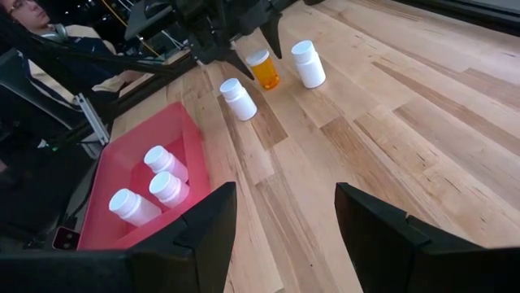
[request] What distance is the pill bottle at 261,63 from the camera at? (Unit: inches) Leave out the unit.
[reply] 18.6
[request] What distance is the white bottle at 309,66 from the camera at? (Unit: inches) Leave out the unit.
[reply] 16.8
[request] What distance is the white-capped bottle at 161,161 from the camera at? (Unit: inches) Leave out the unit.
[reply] 15.9
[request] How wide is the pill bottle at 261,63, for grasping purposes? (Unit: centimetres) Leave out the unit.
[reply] 3.8
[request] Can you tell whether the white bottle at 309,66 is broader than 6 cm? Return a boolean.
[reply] false
